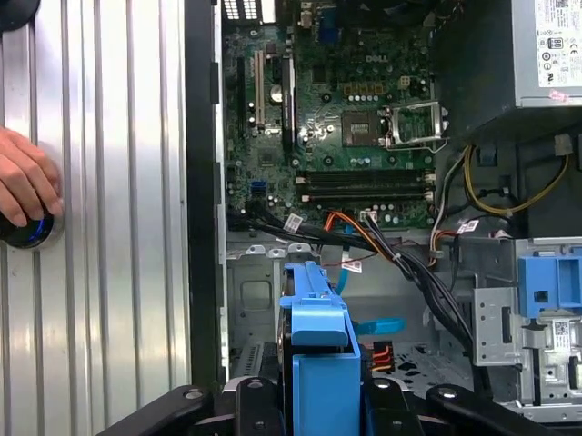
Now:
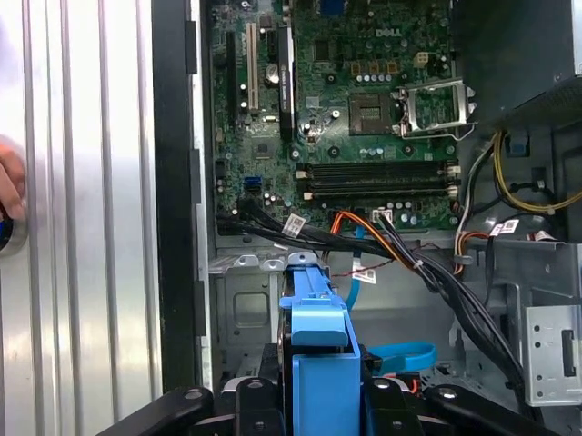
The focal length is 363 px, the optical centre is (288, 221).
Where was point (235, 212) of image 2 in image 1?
[243, 211]
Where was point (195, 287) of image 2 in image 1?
[215, 269]
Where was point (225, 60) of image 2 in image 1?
[235, 81]
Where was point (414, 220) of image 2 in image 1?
[396, 220]
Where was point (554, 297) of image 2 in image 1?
[500, 282]
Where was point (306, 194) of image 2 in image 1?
[303, 197]
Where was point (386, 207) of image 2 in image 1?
[371, 209]
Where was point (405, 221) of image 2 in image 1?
[388, 220]
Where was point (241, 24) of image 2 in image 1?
[250, 50]
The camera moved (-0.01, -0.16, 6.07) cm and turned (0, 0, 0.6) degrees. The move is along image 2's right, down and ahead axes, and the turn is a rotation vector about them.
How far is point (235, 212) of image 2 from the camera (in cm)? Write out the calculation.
Same point in image 1: (243, 211)
Lens distortion: small
With the camera's turn undone = (243, 211) rotated by (0, 0, -0.6) degrees = (243, 211)
Shift in x = 243 - 235 = 8 px, too small to triangulate
Estimated depth ≈ 34.9 cm
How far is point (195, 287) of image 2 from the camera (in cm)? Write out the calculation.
Same point in image 1: (215, 269)
Lens distortion: small
With the camera's turn undone = (215, 269) rotated by (0, 0, -0.6) degrees = (216, 270)
Shift in x = 216 - 195 = 21 px
Pixels from centre = 216 - 288 = -72 px
Depth = (focal length × move right - pixels from centre × move ahead) / shift = (363 × (-0.01) - (-72) × 6.07) / 21 = (-3.63 - (-437.04)) / 21 = 433.41 / 21 = 20.6 cm
